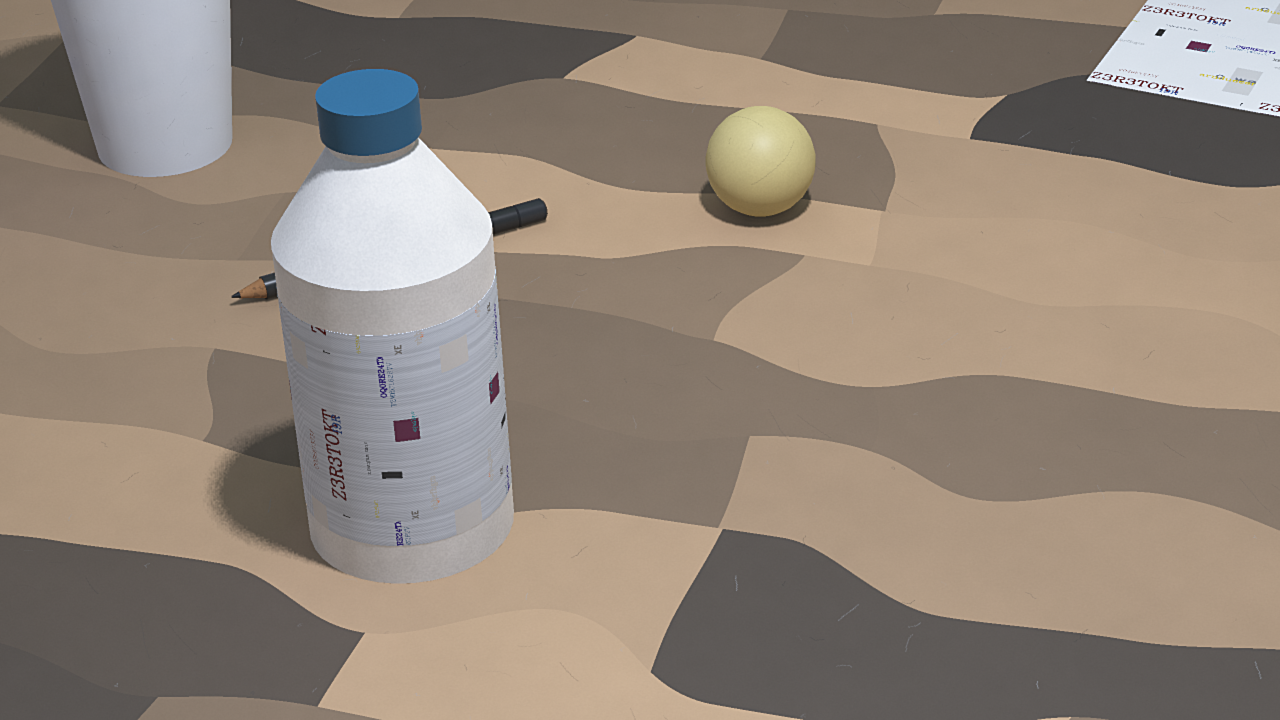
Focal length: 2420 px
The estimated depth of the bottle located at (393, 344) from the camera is 71.3 cm.
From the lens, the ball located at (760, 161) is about 92.0 cm away.
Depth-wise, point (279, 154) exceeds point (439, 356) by 28.3 cm.
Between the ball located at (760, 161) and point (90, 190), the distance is 27.7 cm.
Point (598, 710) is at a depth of 71.0 cm.
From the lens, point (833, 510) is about 78.7 cm away.
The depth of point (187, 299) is 91.0 cm.
